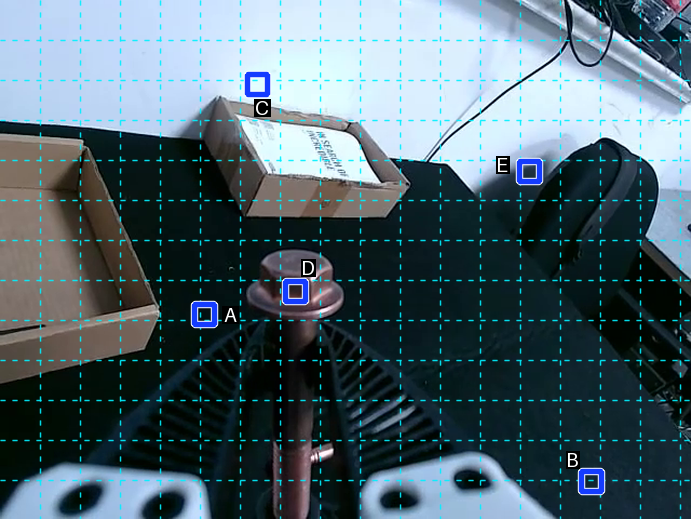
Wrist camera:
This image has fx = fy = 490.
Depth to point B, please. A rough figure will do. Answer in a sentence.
The estimated depth of point B from the camera is 42 cm.

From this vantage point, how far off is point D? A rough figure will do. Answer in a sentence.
Point D lies at roughly 11 cm from the camera.

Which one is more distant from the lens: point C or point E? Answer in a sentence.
In terms of distance to the camera, between point C and point E the larger belongs to point E.

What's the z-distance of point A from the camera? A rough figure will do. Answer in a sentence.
Measured from the camera, point A is 33 cm away.

